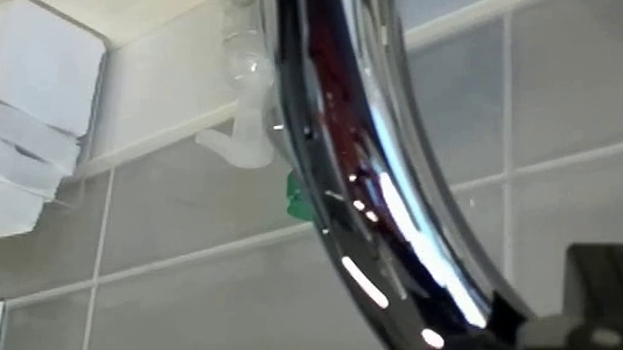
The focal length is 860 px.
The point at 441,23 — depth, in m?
0.512 m from the camera.
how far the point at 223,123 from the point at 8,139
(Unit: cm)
~16.7 cm
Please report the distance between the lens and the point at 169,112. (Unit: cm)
It's about 70.5 cm away.
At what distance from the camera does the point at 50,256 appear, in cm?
80.3 cm from the camera.
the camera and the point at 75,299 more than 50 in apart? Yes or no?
No.
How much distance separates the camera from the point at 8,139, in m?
Close to 0.694 m.
